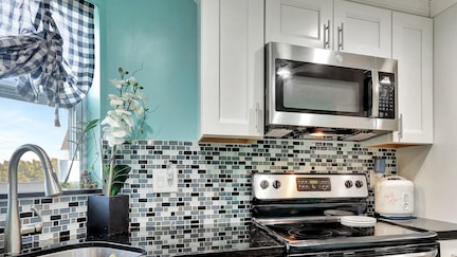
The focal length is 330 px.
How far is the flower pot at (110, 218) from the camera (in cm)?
157.9
